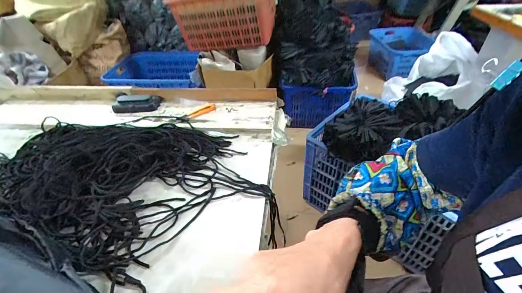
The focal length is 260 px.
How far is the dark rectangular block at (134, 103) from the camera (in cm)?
63.1
